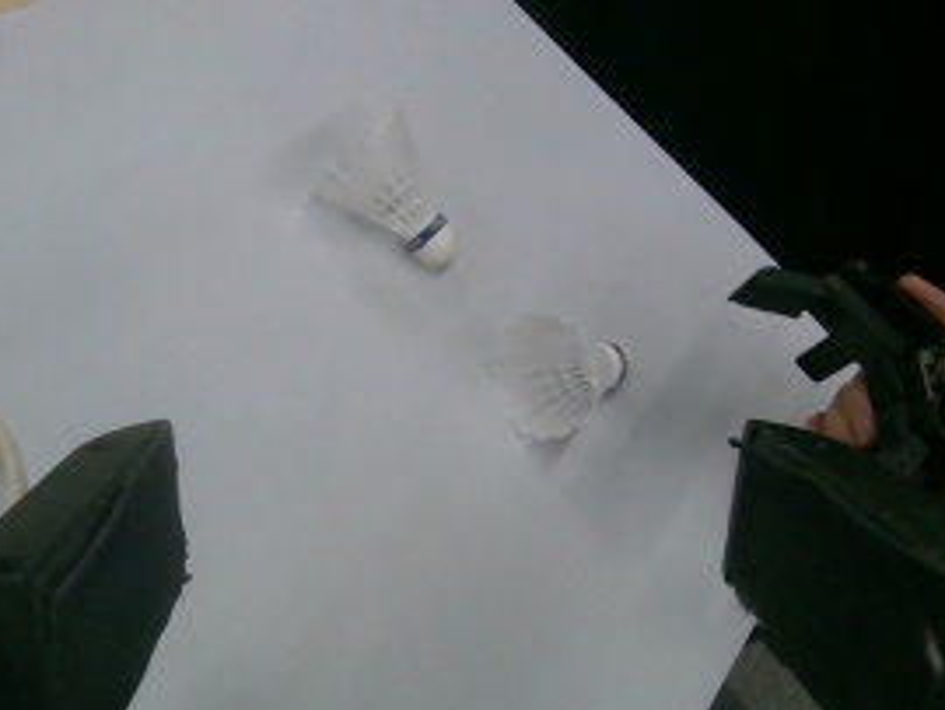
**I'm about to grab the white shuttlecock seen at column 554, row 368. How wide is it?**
~62 mm

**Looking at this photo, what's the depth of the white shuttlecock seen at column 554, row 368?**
~420 mm

